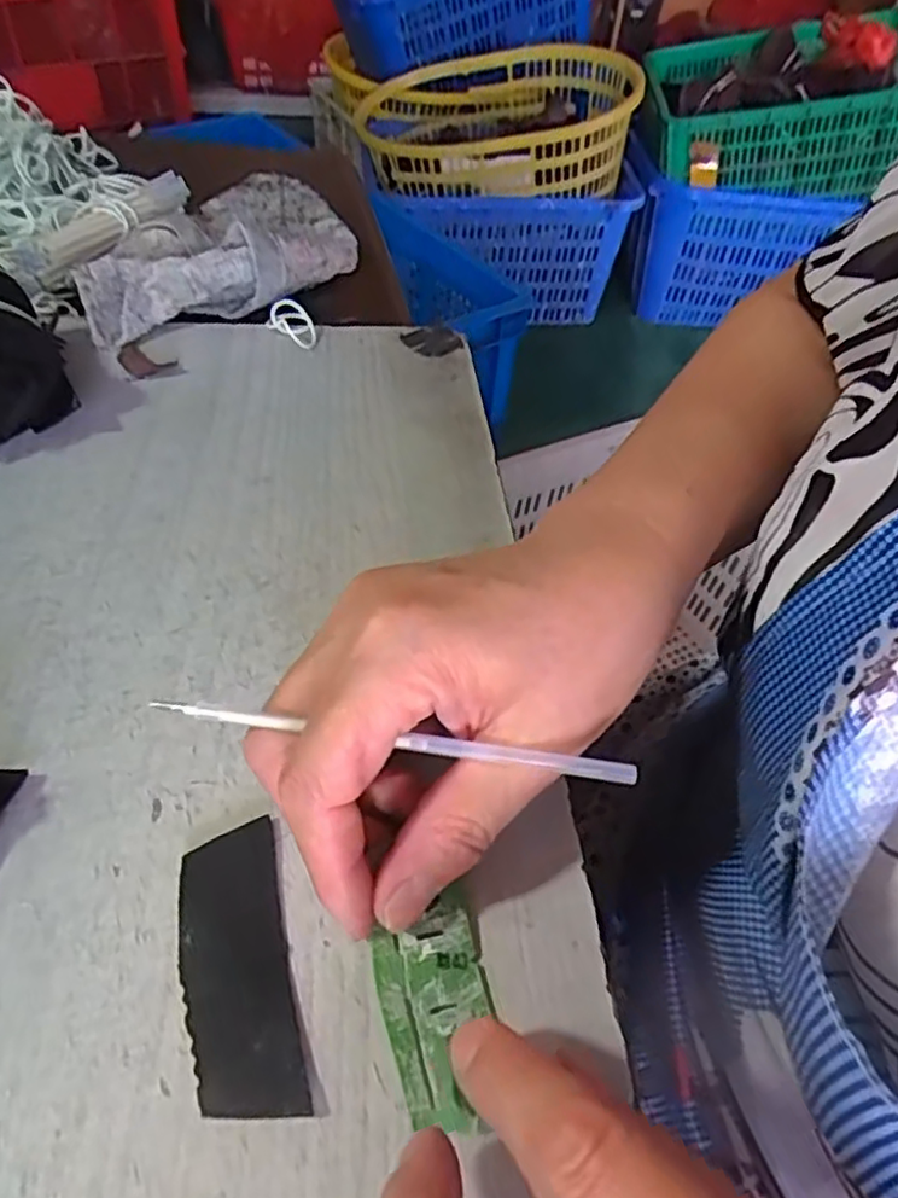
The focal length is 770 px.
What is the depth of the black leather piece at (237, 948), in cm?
20.1
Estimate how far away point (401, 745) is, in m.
0.196
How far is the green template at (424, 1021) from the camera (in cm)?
19.3
